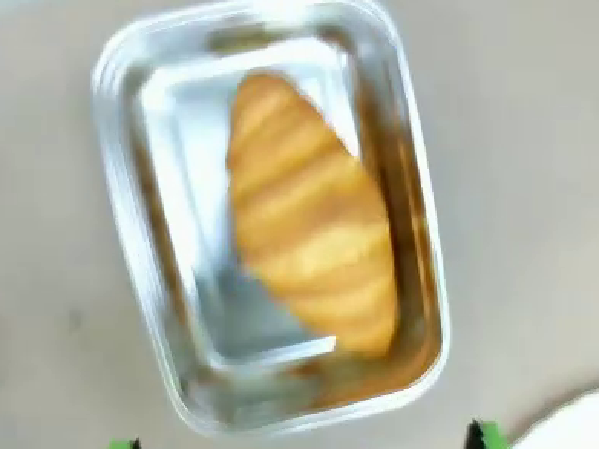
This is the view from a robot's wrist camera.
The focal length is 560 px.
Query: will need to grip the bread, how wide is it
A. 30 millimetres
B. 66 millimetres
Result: B
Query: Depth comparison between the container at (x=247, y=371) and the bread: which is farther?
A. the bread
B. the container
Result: B
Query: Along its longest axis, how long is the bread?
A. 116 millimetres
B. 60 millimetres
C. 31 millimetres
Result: A
